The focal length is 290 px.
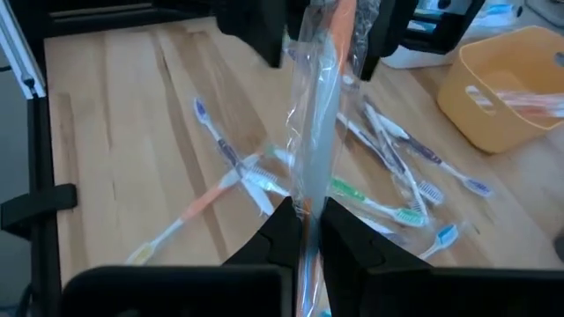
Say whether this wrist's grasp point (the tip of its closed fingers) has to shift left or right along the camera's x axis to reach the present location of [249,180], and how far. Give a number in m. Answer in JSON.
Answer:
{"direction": "left", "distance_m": 0.044}

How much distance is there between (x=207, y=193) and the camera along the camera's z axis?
30.3cm

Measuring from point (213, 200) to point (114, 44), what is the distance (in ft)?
0.915

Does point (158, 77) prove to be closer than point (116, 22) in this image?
Yes

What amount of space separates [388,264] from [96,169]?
329 millimetres

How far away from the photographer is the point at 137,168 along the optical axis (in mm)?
310

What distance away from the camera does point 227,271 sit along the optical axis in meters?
0.035

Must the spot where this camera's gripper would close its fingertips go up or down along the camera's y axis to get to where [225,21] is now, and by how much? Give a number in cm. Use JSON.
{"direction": "up", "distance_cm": 9.3}

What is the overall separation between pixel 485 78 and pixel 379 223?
1.114 feet

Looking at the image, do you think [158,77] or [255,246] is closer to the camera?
[255,246]

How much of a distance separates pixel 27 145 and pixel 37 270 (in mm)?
139

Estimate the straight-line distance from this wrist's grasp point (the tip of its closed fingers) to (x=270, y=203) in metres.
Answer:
0.186

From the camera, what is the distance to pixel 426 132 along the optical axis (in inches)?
15.51

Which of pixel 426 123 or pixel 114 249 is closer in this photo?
pixel 114 249

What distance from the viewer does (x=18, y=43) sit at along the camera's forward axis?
1.048ft

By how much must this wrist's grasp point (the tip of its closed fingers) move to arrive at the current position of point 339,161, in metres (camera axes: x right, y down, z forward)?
(0.060, -0.016, 0.242)

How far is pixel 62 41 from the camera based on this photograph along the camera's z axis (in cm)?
38.9

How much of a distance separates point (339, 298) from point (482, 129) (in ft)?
1.268

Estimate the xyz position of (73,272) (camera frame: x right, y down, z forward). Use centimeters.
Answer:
(-18.6, 10.1, 25.3)

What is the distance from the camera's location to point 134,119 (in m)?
0.341

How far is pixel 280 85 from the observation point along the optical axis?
40.1 cm

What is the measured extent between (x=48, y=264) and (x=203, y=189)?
149mm

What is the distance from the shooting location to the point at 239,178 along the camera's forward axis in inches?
12.15

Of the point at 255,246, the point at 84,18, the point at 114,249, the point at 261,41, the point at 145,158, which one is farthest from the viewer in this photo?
the point at 84,18

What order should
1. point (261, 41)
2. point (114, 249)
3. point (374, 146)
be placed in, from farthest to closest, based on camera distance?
point (374, 146), point (114, 249), point (261, 41)

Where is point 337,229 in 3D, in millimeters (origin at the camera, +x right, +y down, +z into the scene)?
(15, 19, 78)

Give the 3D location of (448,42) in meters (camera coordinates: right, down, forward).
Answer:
(0.101, -0.071, 0.173)
